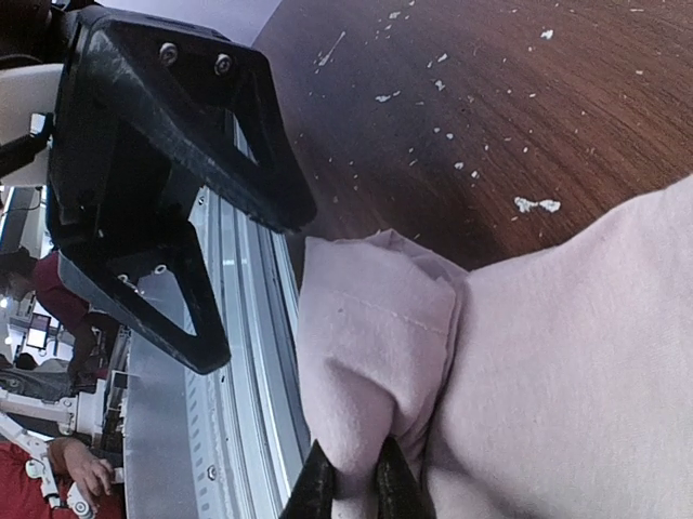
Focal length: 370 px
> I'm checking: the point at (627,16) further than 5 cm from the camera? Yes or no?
Yes
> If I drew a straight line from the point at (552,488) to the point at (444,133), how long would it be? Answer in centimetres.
Close to 11.8 cm.
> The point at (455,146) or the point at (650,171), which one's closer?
Going with the point at (650,171).
